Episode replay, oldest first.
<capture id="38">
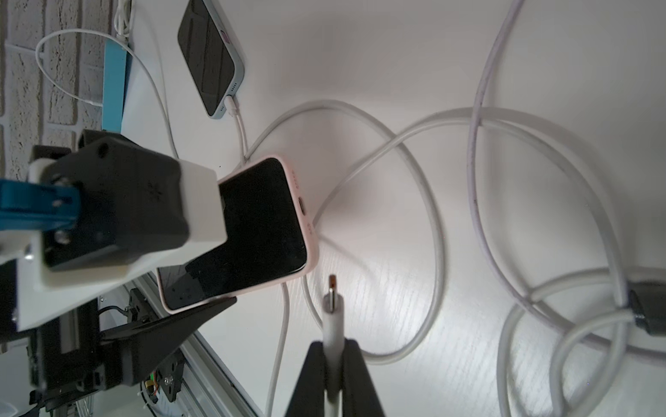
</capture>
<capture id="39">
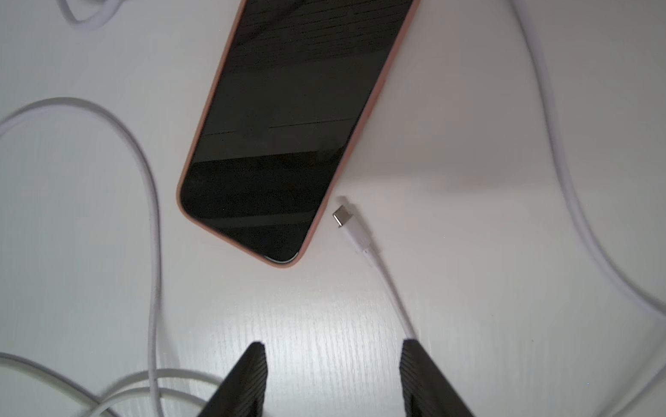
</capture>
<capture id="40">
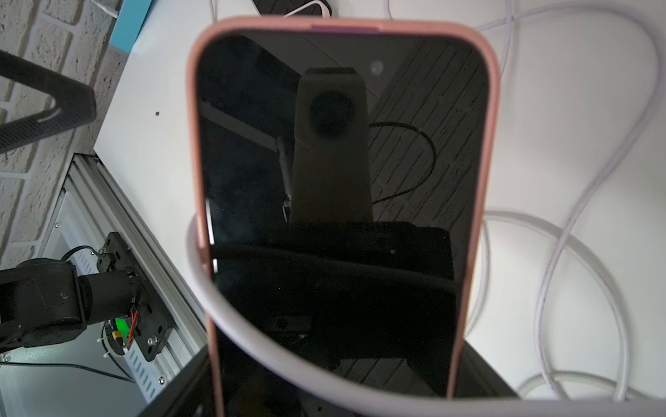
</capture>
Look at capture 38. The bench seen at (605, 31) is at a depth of 128 mm.
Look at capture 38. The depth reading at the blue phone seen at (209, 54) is 339 mm.
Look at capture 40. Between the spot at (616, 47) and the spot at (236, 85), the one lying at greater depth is the spot at (616, 47).
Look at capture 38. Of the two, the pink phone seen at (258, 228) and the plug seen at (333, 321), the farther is the pink phone.
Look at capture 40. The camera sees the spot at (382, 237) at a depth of 78 mm.
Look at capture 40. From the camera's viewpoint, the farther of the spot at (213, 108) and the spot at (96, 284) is the spot at (96, 284).
